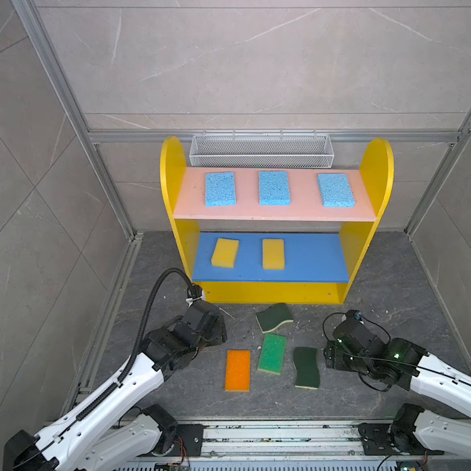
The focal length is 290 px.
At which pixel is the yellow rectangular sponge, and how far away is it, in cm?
(273, 251), 94.9 cm
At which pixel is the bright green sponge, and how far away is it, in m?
(271, 358), 0.871 m
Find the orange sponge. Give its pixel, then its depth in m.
(237, 364), 0.862 m
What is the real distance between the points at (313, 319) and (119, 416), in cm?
65.1
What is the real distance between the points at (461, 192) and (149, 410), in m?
1.125
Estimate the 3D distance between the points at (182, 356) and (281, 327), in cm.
47.8
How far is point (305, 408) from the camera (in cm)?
80.3
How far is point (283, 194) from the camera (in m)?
0.726
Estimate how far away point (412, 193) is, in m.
1.122
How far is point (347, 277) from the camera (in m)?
0.898
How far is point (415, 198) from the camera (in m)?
1.139
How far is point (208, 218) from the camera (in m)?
0.711
